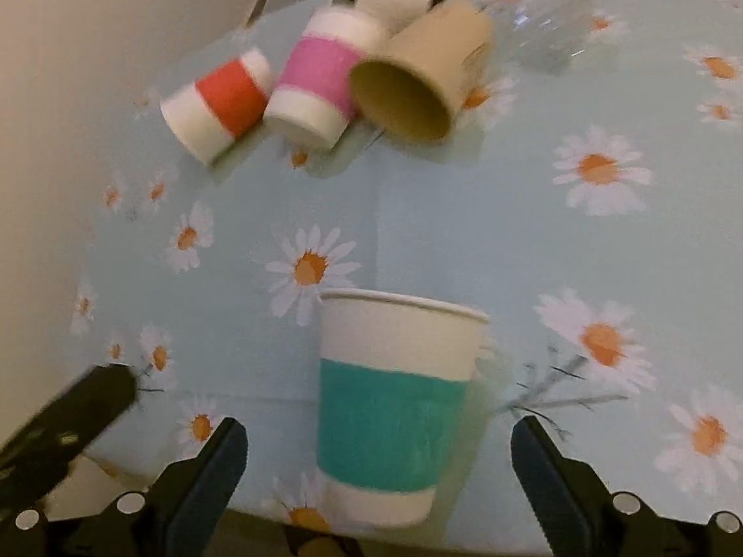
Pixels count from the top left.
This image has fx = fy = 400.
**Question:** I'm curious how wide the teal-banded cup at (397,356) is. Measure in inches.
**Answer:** roughly 2.2 inches

